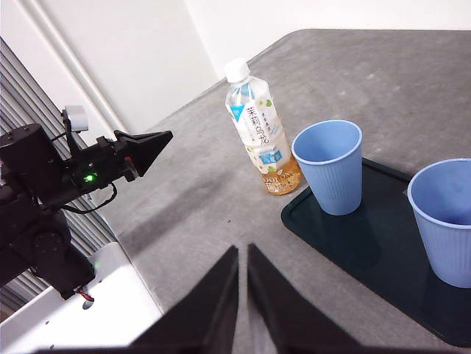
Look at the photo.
How far back from the lens is the jasmine bottle (centimeters)?
=> 43.4 centimeters
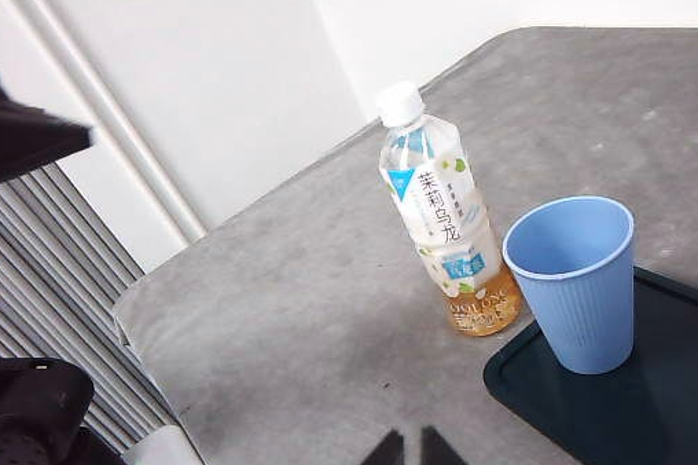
How far back from the lens is the pale bottle (centimeters)?
=> 43.7 centimeters
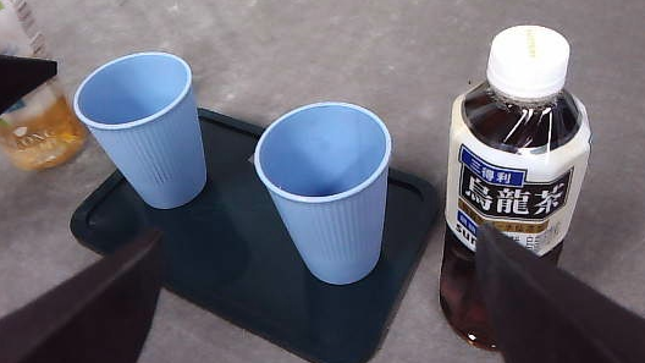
How far back from the lens is the cups (centimeters)?
=> 37.1 centimeters
